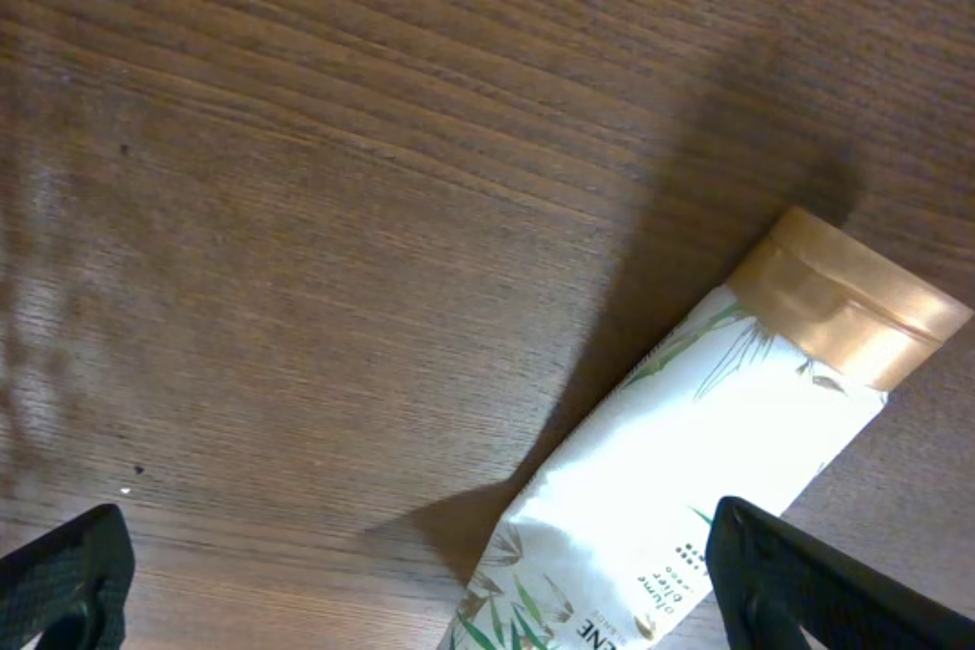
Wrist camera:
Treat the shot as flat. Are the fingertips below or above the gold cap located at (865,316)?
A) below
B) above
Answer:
A)
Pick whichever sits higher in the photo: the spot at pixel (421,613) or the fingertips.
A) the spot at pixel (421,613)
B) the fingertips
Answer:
B)
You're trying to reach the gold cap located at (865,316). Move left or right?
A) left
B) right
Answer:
B)
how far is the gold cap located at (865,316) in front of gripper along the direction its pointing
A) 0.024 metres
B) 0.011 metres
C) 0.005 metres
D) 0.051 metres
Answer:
D)
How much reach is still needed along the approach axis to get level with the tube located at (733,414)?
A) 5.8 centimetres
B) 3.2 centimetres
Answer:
A)
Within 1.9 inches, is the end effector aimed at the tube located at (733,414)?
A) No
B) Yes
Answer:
A)
